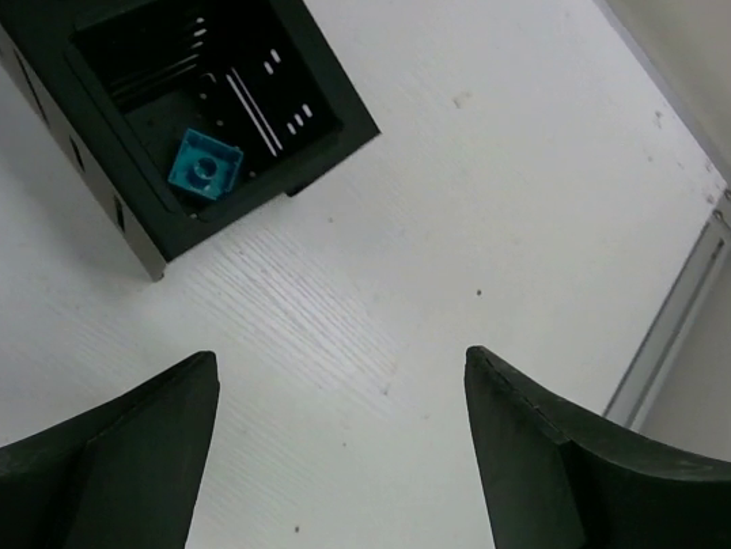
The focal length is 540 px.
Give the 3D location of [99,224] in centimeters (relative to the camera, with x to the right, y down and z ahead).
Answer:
(-15.3, -2.9, 30.7)

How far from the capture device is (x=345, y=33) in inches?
14.96

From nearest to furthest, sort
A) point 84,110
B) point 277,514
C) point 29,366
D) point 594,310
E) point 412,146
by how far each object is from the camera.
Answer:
point 84,110, point 29,366, point 277,514, point 412,146, point 594,310

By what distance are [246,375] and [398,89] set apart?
22.9 centimetres

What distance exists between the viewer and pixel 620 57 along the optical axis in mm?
493

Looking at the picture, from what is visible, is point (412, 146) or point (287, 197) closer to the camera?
point (287, 197)

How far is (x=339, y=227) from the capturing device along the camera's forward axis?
367 mm

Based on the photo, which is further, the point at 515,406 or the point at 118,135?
the point at 118,135

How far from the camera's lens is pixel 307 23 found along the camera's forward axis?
22.7 cm

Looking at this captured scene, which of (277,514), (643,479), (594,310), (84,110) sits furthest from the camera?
(594,310)

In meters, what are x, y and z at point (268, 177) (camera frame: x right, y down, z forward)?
(-0.039, -0.039, 0.215)

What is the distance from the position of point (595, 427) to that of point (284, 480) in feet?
0.940

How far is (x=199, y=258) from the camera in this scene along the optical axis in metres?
0.328

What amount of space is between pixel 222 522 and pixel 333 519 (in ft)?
0.240

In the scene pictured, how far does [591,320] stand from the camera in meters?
0.455

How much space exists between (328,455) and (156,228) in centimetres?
21.2

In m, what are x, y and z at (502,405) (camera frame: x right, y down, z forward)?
(0.028, 0.027, 0.110)

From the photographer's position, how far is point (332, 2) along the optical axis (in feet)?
1.239

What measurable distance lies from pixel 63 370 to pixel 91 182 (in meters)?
0.106

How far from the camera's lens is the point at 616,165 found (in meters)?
0.480

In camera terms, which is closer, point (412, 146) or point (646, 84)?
point (412, 146)

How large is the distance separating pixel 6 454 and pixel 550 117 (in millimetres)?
456

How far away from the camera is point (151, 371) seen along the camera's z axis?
0.312 meters
